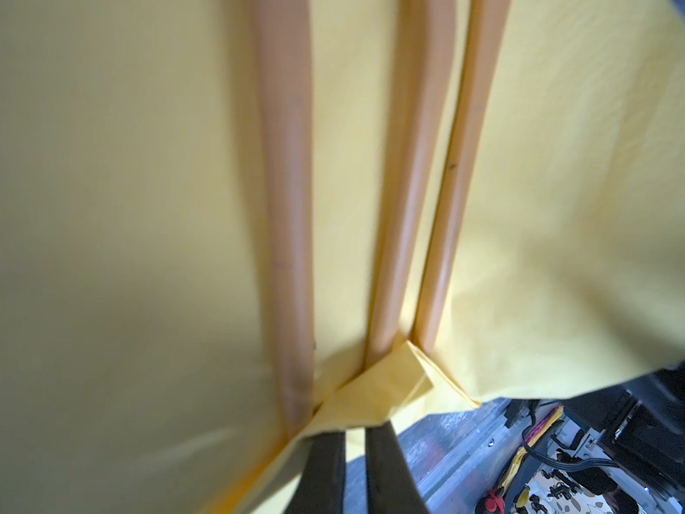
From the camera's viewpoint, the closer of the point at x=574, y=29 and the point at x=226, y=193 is the point at x=226, y=193.
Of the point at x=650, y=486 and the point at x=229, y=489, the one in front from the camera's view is the point at x=229, y=489.
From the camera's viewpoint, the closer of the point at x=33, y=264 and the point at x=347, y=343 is the point at x=33, y=264.
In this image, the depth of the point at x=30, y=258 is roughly 3.9cm.
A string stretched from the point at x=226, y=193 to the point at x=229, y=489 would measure 7.7cm.
